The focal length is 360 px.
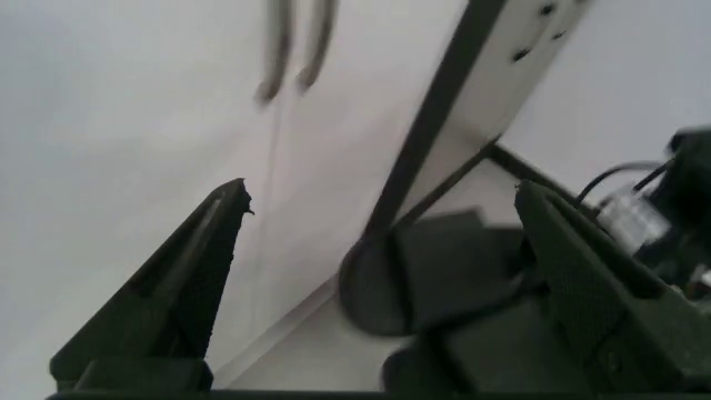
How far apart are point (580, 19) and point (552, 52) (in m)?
0.093

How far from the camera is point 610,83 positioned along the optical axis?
36.15 inches

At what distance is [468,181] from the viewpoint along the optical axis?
113.6 centimetres

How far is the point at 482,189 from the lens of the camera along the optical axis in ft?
3.711

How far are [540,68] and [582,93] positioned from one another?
5.92 inches

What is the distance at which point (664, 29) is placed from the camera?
31.80 inches

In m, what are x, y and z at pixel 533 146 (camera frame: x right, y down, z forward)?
(0.560, -0.182, 1.120)

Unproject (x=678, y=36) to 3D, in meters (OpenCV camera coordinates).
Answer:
(0.727, -0.377, 0.800)

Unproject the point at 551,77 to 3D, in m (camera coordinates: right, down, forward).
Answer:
(0.548, -0.353, 0.995)

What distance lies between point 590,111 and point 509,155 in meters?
0.264

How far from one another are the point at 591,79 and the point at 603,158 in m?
0.228

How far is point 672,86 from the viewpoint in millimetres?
847

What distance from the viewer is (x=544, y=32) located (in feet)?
2.433

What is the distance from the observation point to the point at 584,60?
3.045 ft

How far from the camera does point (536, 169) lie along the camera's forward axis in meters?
1.149

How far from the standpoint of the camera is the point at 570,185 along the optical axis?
1.109m

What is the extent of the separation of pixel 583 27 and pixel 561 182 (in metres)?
0.446
